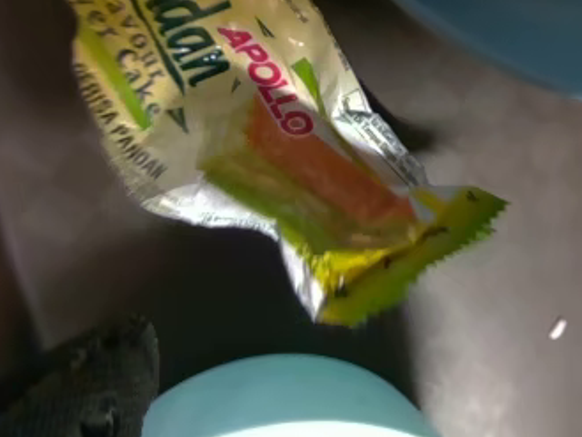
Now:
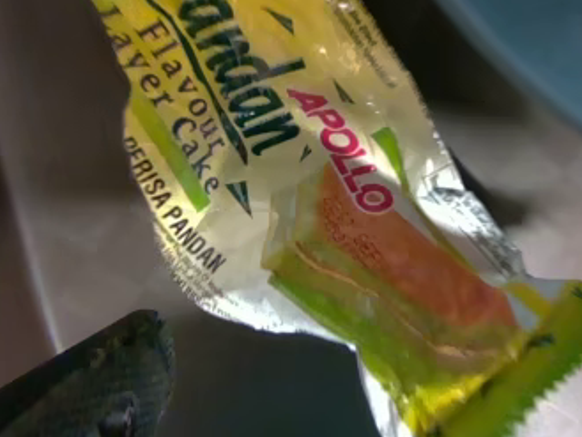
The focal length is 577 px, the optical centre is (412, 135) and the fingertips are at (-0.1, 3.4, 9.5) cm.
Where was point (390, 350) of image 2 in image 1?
[306, 230]
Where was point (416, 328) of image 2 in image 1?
[331, 222]
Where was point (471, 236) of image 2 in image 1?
[380, 153]
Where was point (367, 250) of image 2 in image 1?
[290, 165]
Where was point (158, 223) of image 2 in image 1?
[106, 139]
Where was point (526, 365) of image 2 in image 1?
[423, 247]
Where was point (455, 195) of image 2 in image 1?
[364, 116]
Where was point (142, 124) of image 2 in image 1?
[89, 53]
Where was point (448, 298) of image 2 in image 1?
[360, 202]
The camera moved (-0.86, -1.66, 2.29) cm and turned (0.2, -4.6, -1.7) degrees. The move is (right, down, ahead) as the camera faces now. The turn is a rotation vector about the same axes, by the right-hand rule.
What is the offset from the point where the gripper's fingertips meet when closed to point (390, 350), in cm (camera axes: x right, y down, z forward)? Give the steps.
Same point in image 1: (306, 230)
Lens distortion: small
With the camera's turn undone = (306, 230) rotated by (-0.2, 4.6, 1.7) degrees = (350, 228)
Parallax in y = 228 - 350 = -122 px
Pixels from centre = 228 - 135 = 93 px
Depth = (focal length * move down - pixels from centre * move ahead) / parallax = (577 * (-1.66) - 93 * 2.29) / (-122) = (-957.82 - 212.97) / (-122) = -1170.79 / (-122) = 9.6 cm
Right of the camera = (x - centre x) * depth / focal length = (390 - 412) * 9.6 / 577 = -0.4 cm
Down from the camera = (y - centre y) * depth / focal length = (350 - 135) * 9.6 / 577 = 3.6 cm
From the fingertips = (right, down, depth) - fingertips = (-0.4, 3.6, 9.6) - (-0.1, 3.4, 9.5) = (-0.3, 0.2, 0.1) cm
Between the fingers? yes
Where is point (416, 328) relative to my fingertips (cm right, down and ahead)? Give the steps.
Same point in image 1: (331, 222)
Lens distortion: small
With the camera's turn undone = (331, 222) rotated by (-0.2, 4.6, 1.7) degrees = (375, 222)
Parallax in y = 222 - 328 = -106 px
Pixels from centre = 222 - 135 = 87 px
Depth = (focal length * move down - pixels from centre * move ahead) / parallax = (577 * (-1.66) - 87 * 2.29) / (-106) = (-957.82 - 199.23) / (-106) = -1157.05 / (-106) = 10.9 cm
Right of the camera = (x - centre x) * depth / focal length = (416 - 412) * 10.9 / 577 = 0.1 cm
Down from the camera = (y - centre y) * depth / focal length = (328 - 135) * 10.9 / 577 = 3.6 cm
From the fingertips = (right, down, depth) - fingertips = (0.1, 3.6, 10.9) - (-0.1, 3.4, 9.5) = (0.2, 0.2, 1.4) cm
Between the fingers? maybe
